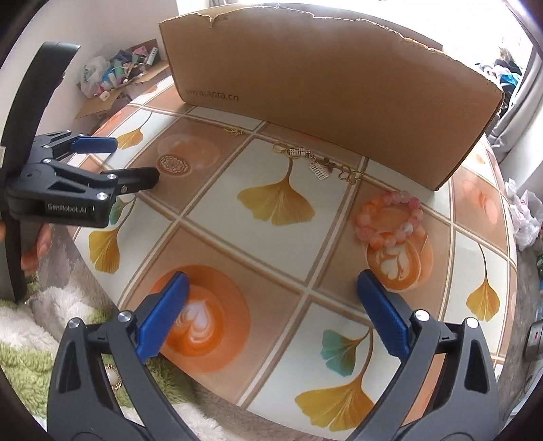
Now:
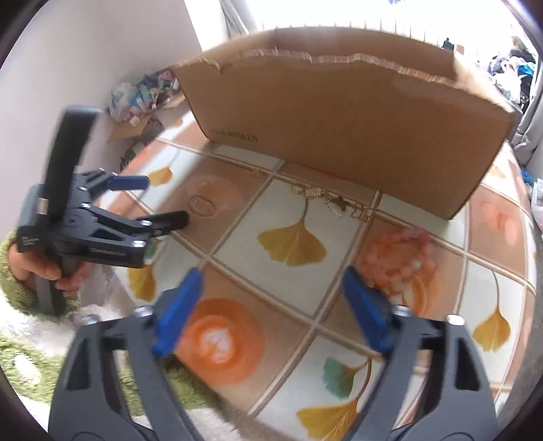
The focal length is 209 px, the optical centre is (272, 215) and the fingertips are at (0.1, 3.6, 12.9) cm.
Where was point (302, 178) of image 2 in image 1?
[285, 139]
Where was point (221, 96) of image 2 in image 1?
[208, 51]
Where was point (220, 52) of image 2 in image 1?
[209, 11]
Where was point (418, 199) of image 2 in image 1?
[405, 168]
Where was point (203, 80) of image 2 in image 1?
[190, 34]
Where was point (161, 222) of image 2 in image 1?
[127, 178]
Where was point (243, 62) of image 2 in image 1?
[239, 13]
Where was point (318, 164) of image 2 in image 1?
[302, 126]
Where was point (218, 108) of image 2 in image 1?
[202, 64]
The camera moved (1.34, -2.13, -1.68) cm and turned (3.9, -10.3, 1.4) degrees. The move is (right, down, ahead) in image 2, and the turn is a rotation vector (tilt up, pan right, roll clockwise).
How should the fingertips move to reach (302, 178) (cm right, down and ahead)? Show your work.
Match in image 1: (285, 139)
Lens distortion: too large to triangulate
Depth ≈ 19.0 cm
Right of the camera = (x - centre x) × depth / focal length = (302 - 272) × 19.0 / 209 = 2.7 cm
Down from the camera = (y - centre y) × depth / focal length = (178 - 215) × 19.0 / 209 = -3.4 cm
From the fingertips = (right, down, depth) - fingertips = (2.7, -3.4, 19.0) - (0.1, 3.6, 12.9) = (2.6, -7.0, 6.1) cm
Is that point where the fingertips would close? no
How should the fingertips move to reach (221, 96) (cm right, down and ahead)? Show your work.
Match in image 1: (208, 51)
Lens distortion: too large to triangulate
Depth ≈ 17.1 cm
Right of the camera ≈ -4.9 cm
Down from the camera ≈ -11.4 cm
From the fingertips = (right, down, depth) - fingertips = (-4.9, -11.4, 17.1) - (0.1, 3.6, 12.9) = (-5.0, -15.0, 4.2) cm
Is that point where the fingertips would close? no
